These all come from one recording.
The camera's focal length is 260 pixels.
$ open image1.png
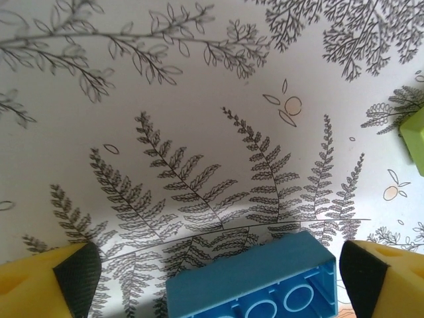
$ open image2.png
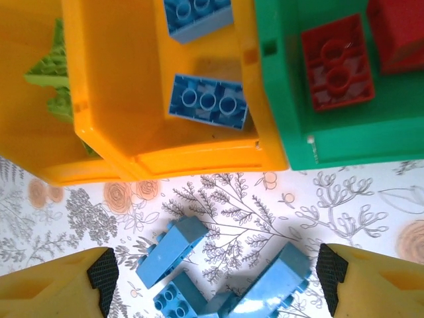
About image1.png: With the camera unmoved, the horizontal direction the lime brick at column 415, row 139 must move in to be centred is left.
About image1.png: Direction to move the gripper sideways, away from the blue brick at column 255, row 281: left.
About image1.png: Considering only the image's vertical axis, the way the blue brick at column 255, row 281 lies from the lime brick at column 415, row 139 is down.
